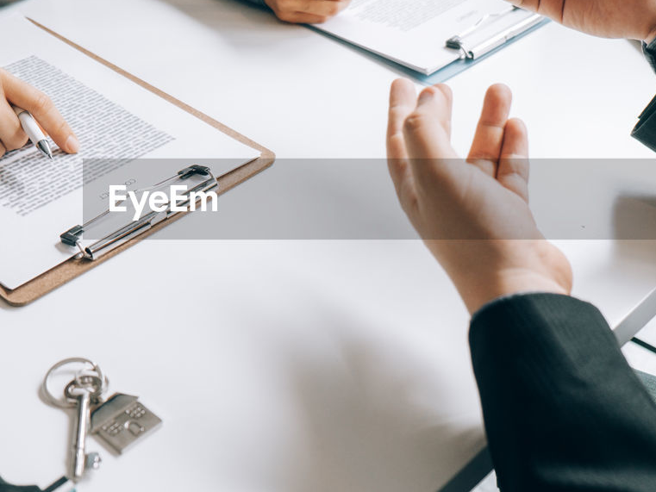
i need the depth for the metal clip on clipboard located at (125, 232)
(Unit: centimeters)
That's 62.2 cm.
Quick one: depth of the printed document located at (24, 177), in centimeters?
It's 67.1 cm away.
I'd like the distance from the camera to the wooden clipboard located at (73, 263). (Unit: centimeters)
I'd estimate 60.3 cm.
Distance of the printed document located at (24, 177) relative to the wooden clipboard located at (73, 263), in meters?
Approximately 0.098 m.
